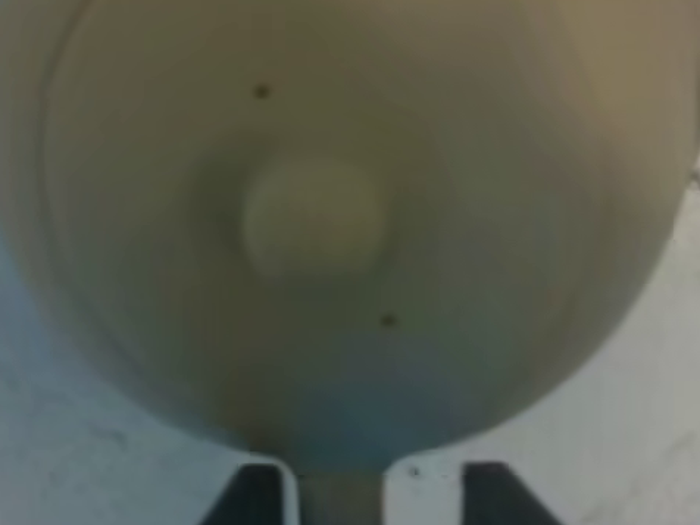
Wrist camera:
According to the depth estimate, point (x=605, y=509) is 19.1 centimetres from the camera.
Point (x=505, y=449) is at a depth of 18.7 centimetres.
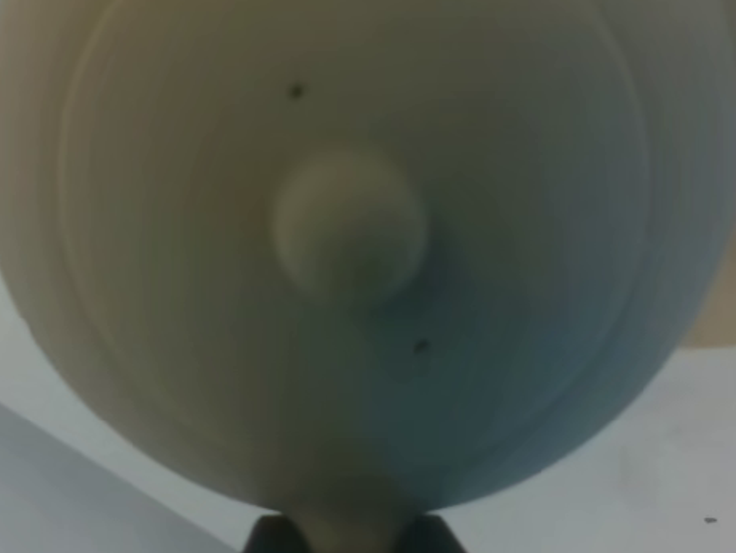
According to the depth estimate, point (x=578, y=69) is 10.0 centimetres from the camera.
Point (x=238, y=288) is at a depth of 10.3 centimetres.
